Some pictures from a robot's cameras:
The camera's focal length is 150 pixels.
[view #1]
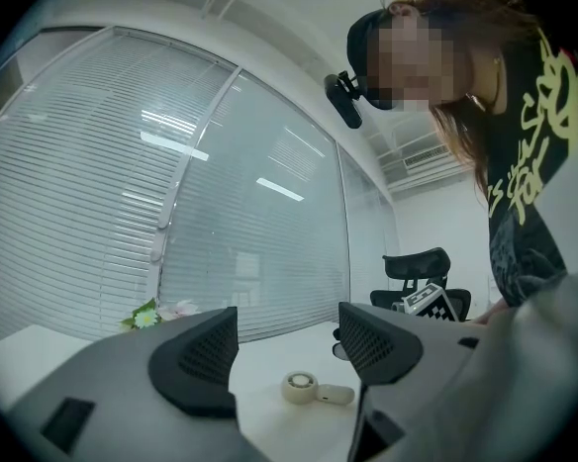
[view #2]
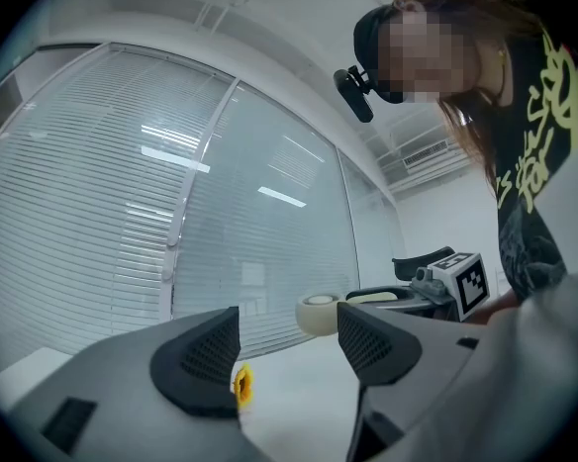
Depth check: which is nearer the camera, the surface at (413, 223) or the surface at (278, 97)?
The surface at (278, 97)

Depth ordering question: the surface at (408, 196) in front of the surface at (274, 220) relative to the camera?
No

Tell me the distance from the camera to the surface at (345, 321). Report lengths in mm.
83 millimetres

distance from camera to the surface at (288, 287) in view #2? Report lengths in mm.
628 millimetres

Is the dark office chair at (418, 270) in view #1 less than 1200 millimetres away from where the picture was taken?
Yes

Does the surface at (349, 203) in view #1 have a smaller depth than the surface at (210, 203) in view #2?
No

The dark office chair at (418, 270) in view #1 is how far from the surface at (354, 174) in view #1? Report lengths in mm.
1296 millimetres

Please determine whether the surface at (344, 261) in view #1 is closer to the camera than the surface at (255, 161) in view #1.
No

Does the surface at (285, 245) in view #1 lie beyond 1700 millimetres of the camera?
No

